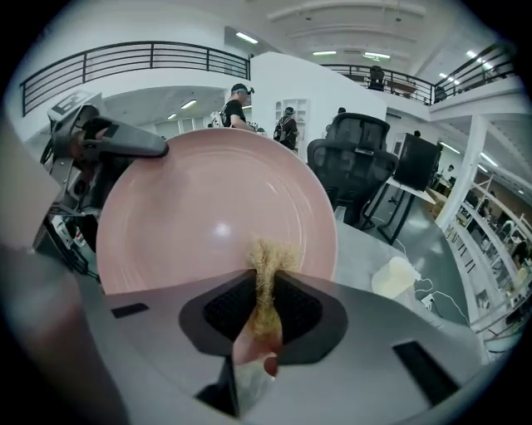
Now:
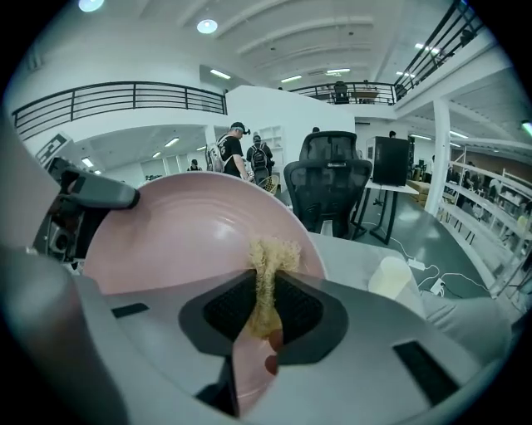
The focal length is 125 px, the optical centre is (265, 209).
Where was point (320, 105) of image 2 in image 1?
[352, 86]
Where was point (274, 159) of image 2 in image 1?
[297, 133]
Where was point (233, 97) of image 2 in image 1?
[258, 63]
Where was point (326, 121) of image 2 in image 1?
[355, 104]
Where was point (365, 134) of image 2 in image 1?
[394, 128]
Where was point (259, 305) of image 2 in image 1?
moved
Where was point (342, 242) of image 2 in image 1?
[354, 231]
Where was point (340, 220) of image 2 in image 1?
[354, 209]
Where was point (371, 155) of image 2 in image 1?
[398, 151]
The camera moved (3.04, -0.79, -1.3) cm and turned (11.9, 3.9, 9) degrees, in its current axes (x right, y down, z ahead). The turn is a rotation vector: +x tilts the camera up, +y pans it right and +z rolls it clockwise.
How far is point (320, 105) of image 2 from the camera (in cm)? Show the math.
Match in image 1: (352, 86)
Lens distortion: too large to triangulate
Depth by eye ~ 250.9 cm
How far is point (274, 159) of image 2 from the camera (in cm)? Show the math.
Match in image 1: (297, 133)
Lens distortion: too large to triangulate
Depth by eye ~ 362.7 cm
